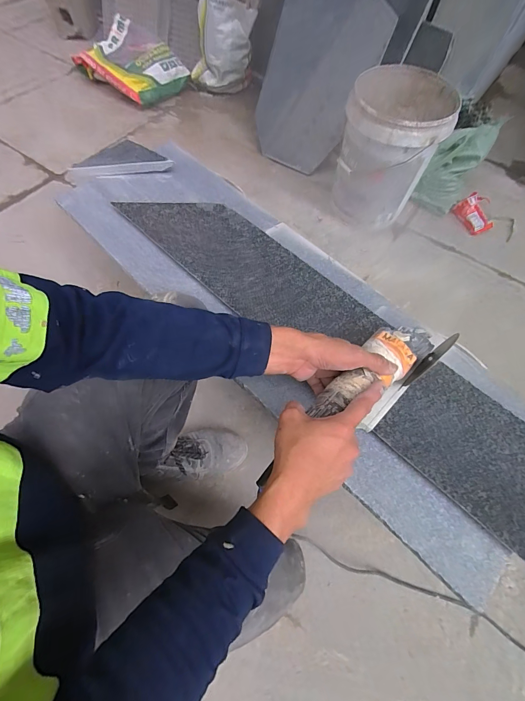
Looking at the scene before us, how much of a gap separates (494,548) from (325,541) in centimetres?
38.3

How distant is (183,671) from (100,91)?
226.5cm

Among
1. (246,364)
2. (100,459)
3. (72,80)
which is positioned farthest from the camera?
(72,80)

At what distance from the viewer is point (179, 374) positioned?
366 millimetres

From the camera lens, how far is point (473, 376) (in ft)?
1.765

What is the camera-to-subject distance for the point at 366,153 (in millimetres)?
1018

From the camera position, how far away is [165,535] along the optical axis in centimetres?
44.5

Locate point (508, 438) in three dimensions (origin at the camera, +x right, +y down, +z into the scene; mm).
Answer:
(372, 133, 478)

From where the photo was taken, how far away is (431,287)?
3.328 ft

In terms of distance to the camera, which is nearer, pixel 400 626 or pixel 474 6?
pixel 400 626

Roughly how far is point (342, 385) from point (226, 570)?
244 mm

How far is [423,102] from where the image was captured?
3.453 ft

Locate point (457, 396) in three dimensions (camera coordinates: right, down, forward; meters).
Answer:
(0.311, 0.074, 0.505)

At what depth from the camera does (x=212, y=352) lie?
36.5 cm

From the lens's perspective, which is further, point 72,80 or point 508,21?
point 72,80

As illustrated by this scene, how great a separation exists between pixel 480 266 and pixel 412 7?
2.916 feet

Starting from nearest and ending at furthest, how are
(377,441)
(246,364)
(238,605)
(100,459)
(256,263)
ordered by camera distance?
(238,605)
(246,364)
(100,459)
(377,441)
(256,263)

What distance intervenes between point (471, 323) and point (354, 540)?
807 mm

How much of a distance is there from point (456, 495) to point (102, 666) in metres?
0.439

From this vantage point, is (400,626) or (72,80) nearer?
(400,626)

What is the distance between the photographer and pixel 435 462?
0.458 m

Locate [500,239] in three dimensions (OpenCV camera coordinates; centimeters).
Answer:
(91.2, -42.6, 121.2)

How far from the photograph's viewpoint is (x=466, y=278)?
45.29 inches
